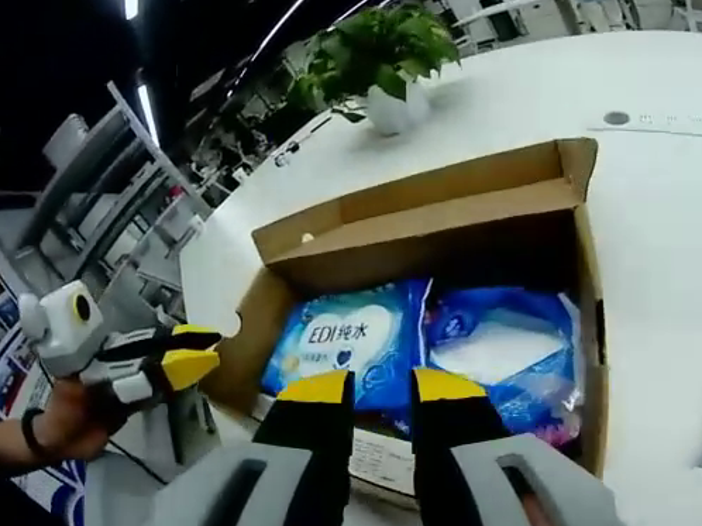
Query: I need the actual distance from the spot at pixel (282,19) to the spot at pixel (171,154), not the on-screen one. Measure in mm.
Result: About 3196 millimetres
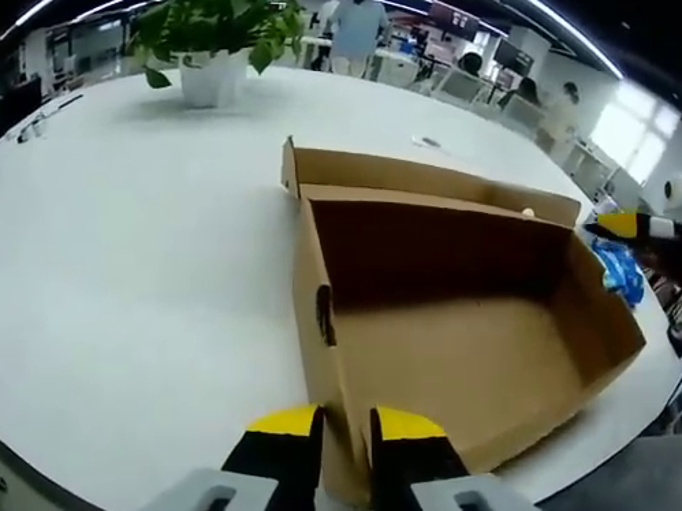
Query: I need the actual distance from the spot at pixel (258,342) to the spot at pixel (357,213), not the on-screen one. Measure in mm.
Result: About 111 millimetres
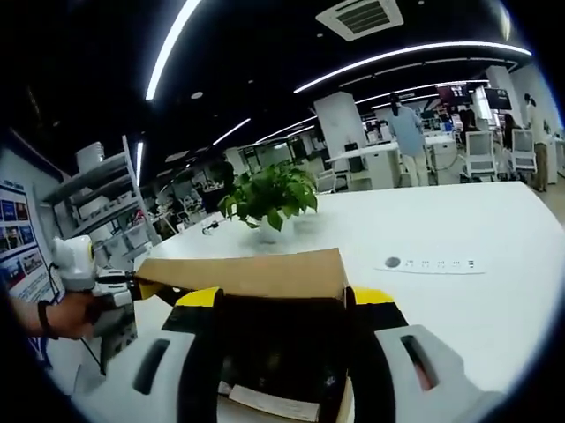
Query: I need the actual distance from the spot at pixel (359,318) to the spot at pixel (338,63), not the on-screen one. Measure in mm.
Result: About 4183 millimetres
